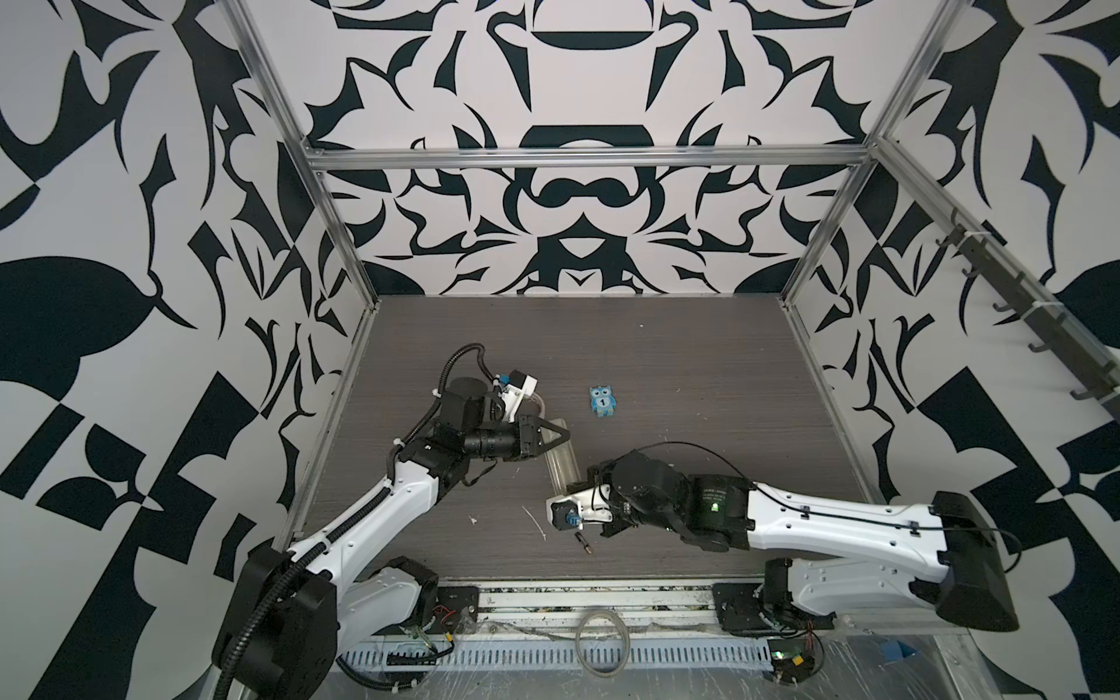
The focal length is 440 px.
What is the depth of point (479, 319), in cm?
122.8
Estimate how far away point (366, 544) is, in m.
0.480
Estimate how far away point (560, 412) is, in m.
0.998
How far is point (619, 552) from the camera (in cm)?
81.6
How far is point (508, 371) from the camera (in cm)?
76.4
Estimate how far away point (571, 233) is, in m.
1.110
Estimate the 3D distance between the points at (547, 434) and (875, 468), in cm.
73.3
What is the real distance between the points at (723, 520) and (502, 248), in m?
0.845
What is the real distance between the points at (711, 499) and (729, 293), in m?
0.865
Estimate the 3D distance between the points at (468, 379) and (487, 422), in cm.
7.3
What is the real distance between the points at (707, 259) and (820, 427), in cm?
50.1
